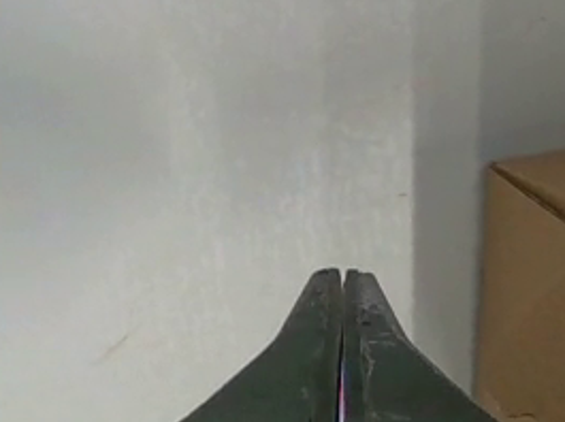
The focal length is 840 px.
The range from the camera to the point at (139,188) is 20 centimeters.
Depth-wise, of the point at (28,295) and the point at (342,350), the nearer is the point at (342,350).
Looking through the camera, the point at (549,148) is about 23 centimeters away.
